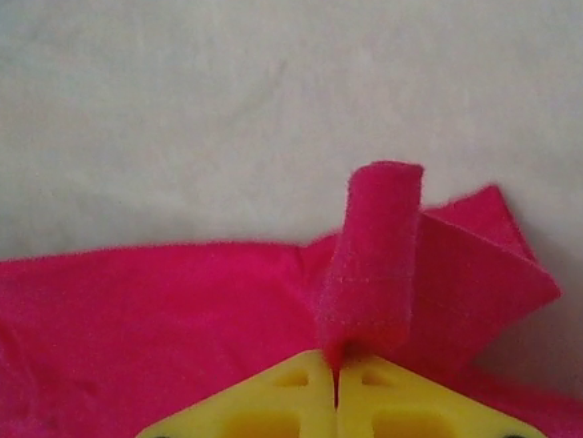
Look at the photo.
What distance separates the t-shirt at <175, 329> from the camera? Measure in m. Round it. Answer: 0.34m
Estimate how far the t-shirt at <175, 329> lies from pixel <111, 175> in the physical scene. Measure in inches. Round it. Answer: 5in
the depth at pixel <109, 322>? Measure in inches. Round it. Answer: 15in
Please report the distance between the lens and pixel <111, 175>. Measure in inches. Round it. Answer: 16in
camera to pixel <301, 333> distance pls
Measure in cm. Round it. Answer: 28cm
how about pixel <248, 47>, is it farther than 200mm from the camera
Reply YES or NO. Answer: YES
